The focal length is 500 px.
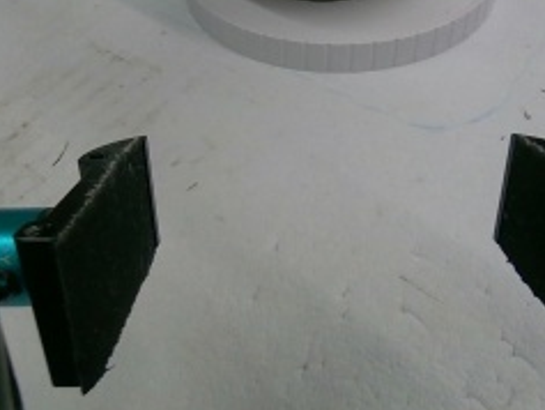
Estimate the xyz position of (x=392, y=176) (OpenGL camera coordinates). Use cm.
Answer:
(4.5, 1.1, -18.6)

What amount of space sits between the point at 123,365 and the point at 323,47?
0.152 m

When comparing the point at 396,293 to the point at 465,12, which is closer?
the point at 396,293

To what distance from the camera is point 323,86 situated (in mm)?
219

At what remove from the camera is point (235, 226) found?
0.579ft

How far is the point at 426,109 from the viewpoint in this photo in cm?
20.6

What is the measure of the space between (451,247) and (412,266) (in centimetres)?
1.5

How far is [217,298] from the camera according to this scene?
0.160 metres

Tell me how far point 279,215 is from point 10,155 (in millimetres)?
115

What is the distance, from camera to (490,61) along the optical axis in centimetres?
22.3

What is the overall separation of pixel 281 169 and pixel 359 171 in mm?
30

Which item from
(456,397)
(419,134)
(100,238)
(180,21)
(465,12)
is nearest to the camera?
(100,238)

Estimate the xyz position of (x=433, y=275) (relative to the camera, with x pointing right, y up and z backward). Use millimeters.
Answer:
(52, -23, -159)

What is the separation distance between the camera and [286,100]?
21.6 cm

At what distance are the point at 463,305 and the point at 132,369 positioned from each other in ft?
0.332

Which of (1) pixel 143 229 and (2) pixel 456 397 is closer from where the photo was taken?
(1) pixel 143 229

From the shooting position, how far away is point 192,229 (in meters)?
0.177

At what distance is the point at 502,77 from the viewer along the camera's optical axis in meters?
0.216

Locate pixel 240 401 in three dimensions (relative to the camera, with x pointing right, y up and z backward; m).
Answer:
(-0.009, -0.055, -0.140)

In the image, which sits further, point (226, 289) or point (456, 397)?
point (226, 289)

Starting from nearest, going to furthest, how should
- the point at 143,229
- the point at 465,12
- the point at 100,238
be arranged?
the point at 100,238 < the point at 143,229 < the point at 465,12

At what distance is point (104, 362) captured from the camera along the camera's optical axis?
8.5 cm

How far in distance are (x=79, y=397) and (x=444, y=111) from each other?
0.553 feet
